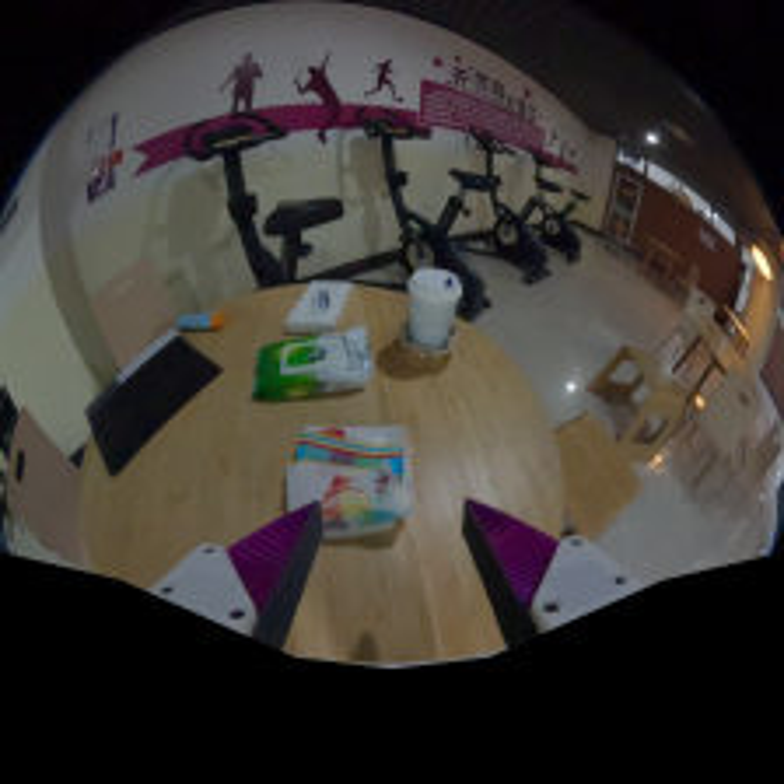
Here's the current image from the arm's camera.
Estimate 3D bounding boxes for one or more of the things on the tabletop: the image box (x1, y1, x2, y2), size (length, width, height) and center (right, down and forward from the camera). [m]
green wet wipes pack: [252, 326, 374, 399], [0.207, 0.108, 0.049], [-0.139, -0.040, 0.509] m

